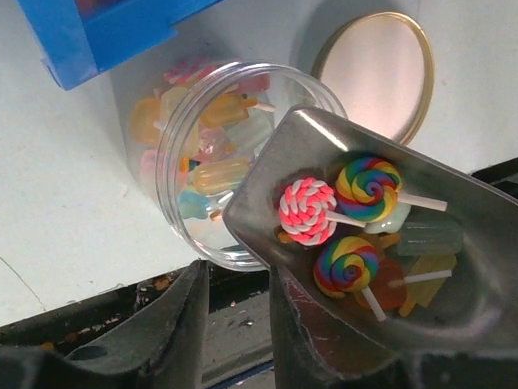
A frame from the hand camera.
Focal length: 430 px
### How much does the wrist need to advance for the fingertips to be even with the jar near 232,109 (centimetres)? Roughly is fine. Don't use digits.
Nine centimetres.

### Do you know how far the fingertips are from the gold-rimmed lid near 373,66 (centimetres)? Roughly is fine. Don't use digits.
Sixteen centimetres.

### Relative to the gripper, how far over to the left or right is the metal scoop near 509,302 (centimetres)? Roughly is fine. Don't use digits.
Right by twelve centimetres.

